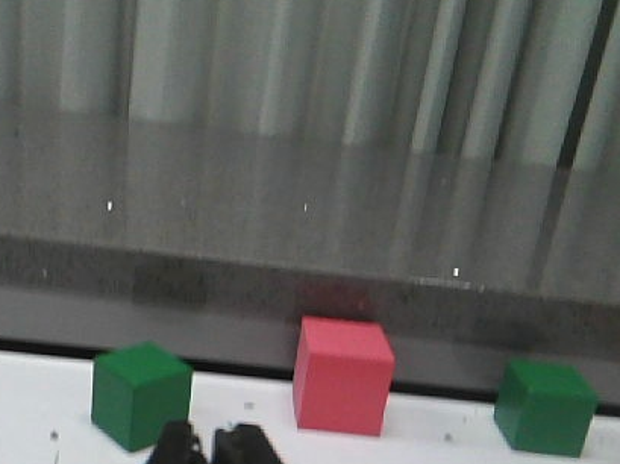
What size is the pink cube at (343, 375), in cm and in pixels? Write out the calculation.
Physical size ≈ 8.3 cm
Edge pixels: (337, 431), (349, 321)
Size in the image = sqrt((349 - 337)^2 + (431 - 321)^2) = 111 px
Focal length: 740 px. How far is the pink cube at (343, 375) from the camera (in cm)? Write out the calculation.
Depth = focal length * physical size / size in the image = 740 * 8.3 / 111 = 55.3 cm
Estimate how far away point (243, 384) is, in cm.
58.2
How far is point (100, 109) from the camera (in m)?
1.17
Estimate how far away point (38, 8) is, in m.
1.10
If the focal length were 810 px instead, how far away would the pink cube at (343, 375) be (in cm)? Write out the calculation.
Depth = focal length * physical size / size in the image = 810 * 8.3 / 111 = 60.6 cm
